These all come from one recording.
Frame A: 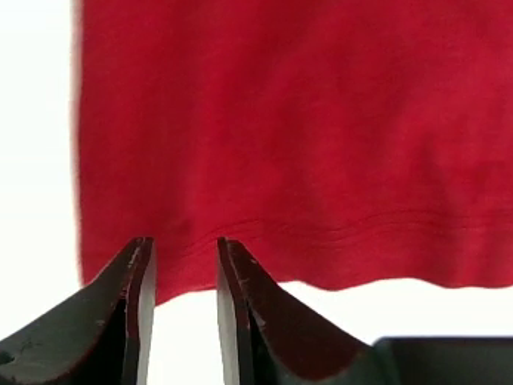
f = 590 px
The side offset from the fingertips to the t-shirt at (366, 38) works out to forty-seven millimetres right.
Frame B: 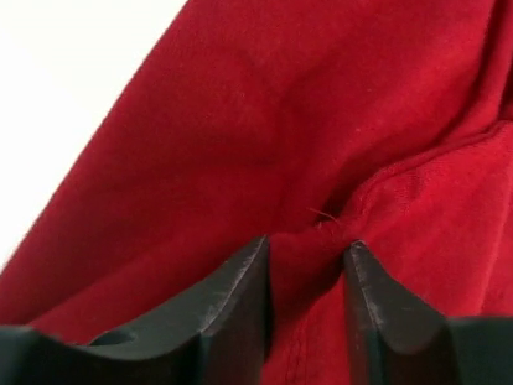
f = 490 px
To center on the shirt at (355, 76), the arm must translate right.
